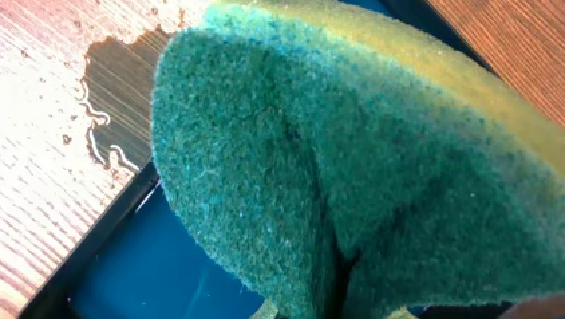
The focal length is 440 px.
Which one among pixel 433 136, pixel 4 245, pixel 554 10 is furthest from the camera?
pixel 4 245

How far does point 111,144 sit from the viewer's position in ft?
0.827

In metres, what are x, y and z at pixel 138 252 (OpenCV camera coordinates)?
(-0.084, 0.055, 0.264)

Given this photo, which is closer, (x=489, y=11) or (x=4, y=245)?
(x=489, y=11)

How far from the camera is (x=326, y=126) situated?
0.065 metres

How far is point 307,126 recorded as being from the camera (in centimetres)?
6.6

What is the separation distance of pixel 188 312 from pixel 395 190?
0.240 metres

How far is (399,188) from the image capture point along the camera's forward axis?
0.063 meters

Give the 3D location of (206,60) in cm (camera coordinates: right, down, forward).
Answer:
(-1.1, -1.5, 6.7)

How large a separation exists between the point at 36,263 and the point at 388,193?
0.274 metres

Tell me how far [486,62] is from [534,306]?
0.153m

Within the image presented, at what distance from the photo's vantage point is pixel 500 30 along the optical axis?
219mm

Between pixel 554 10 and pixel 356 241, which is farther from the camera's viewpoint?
pixel 554 10

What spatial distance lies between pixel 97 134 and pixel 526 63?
23.8 cm

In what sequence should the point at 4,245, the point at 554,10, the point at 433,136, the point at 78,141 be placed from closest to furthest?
1. the point at 433,136
2. the point at 554,10
3. the point at 78,141
4. the point at 4,245

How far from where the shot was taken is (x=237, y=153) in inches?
2.74

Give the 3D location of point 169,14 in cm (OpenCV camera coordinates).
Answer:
(-5.8, -7.5, 23.2)

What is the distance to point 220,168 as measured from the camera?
0.071 meters

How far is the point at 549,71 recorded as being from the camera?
8.71 inches

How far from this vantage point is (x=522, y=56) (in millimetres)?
221

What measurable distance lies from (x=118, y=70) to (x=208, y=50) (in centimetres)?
19.4

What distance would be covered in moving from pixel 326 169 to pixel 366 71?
0.054 ft
